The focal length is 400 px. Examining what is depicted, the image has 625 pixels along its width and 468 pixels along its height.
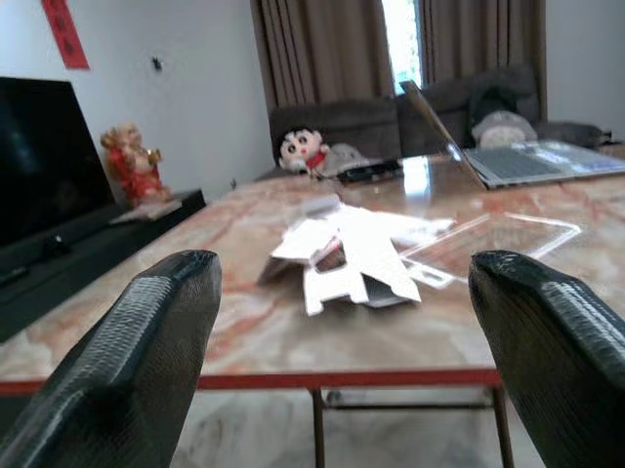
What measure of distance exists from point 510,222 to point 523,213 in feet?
0.150

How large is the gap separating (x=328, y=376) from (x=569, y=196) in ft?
1.641

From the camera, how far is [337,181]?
0.995 m

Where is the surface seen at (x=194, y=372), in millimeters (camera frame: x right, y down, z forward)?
(-25, 30, 83)

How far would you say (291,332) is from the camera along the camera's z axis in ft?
1.251

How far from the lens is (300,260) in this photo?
45.1cm

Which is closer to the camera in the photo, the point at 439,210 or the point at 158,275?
the point at 158,275

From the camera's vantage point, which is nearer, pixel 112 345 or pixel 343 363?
pixel 112 345

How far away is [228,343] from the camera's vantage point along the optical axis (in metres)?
0.384

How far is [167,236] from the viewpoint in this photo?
80.1 centimetres

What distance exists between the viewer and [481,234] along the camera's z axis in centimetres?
51.5

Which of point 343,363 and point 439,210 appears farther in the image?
point 439,210

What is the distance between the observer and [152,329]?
63mm

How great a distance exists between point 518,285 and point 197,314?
2.56 inches

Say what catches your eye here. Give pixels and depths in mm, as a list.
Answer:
- white cardboard scraps (357, 253): 452 mm

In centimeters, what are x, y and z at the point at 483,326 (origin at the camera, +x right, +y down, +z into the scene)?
(4.2, 2.3, 9.7)

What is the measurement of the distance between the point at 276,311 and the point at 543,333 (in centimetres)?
37.2

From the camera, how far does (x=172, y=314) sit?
69mm
